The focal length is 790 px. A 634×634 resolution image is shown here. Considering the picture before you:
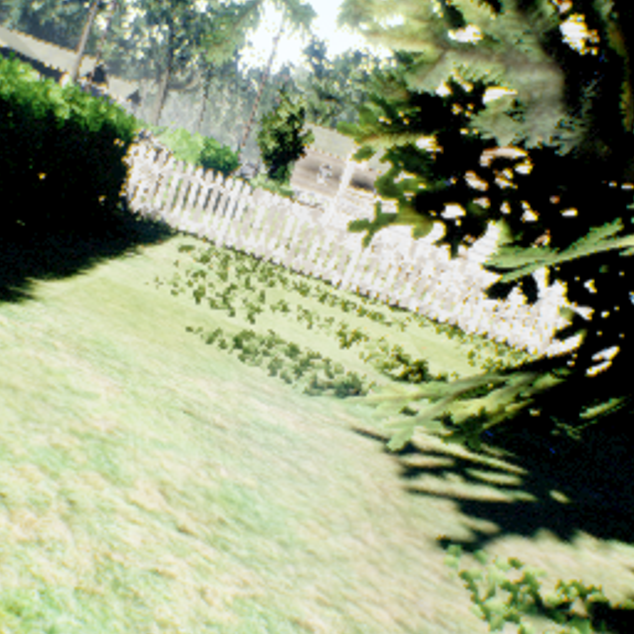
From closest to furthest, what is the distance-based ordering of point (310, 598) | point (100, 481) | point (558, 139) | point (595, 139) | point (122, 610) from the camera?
point (122, 610), point (310, 598), point (100, 481), point (595, 139), point (558, 139)

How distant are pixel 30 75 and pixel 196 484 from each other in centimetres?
658

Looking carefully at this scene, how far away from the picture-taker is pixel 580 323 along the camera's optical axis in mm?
8222

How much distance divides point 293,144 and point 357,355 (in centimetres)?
4748

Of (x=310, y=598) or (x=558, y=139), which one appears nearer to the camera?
(x=310, y=598)

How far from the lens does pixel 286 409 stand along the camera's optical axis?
618 cm

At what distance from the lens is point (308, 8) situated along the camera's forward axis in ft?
15.6

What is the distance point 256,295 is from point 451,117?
6.11 meters

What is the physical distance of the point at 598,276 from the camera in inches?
265

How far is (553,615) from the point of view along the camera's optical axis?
14.0 ft

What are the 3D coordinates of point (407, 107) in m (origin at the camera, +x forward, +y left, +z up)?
(4.94, -0.53, 1.30)

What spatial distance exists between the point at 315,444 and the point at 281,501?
1.22 metres

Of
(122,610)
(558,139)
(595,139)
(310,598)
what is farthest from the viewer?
(558,139)

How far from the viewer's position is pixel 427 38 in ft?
15.0

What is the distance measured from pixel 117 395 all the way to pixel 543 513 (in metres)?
3.21

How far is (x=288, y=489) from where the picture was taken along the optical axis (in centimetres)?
465

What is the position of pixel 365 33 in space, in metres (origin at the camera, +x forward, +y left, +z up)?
(4.62, -0.26, 1.66)

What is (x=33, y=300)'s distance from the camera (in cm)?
655

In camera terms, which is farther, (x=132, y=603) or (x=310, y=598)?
(x=310, y=598)

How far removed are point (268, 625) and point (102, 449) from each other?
148 centimetres

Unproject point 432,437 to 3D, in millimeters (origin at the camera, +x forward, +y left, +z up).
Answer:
(7000, -944, -1024)

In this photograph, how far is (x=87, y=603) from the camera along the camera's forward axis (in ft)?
9.41
